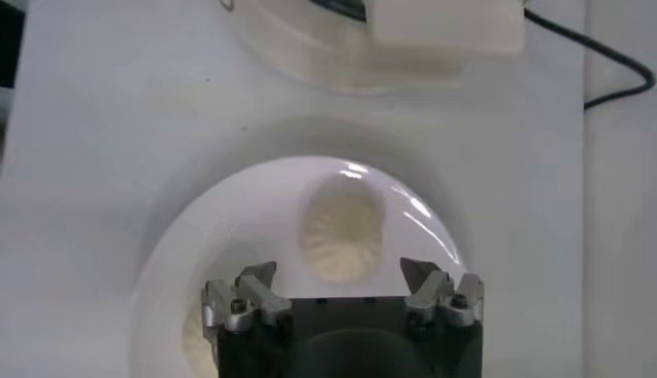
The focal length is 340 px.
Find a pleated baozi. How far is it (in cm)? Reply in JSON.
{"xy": [341, 235], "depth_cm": 29.7}
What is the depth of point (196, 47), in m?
0.329
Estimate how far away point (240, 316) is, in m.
0.145
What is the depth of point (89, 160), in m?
0.303
